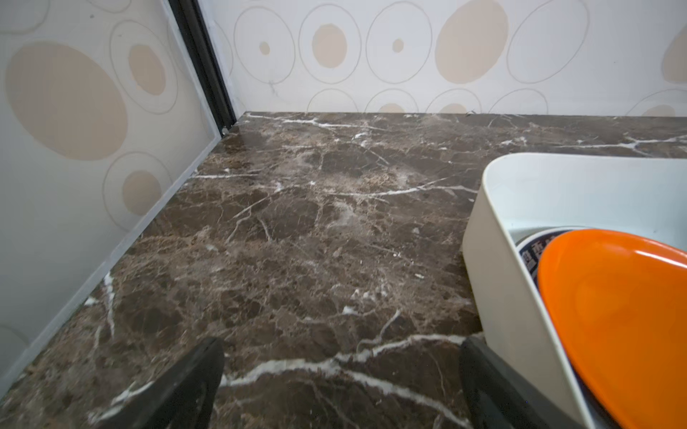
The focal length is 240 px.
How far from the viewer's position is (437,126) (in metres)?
0.395

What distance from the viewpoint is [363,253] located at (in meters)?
0.230

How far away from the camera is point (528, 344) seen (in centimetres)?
11.6

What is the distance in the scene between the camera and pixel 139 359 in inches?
6.87

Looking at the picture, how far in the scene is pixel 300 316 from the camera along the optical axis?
19.1 centimetres

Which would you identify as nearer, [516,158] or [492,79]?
[516,158]

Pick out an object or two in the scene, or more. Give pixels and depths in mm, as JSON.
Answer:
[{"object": "plastic bin", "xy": [494, 260], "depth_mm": 150}, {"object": "dark-rimmed plate", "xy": [528, 252], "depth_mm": 180}, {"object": "orange plate", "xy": [613, 315], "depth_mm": 144}]

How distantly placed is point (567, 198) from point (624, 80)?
0.364 m

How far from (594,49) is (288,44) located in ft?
1.568

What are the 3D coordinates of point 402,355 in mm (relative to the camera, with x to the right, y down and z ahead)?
(44, 93, 170)

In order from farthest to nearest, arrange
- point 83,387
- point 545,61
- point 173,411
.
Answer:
point 545,61 > point 83,387 > point 173,411

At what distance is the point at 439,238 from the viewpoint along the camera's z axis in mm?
238

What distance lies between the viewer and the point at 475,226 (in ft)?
0.588

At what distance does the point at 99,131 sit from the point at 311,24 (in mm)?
320

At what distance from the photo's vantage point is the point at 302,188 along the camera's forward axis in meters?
0.299

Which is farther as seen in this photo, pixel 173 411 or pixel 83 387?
pixel 83 387

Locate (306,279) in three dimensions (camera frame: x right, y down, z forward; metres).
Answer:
(-0.030, 0.054, 0.213)
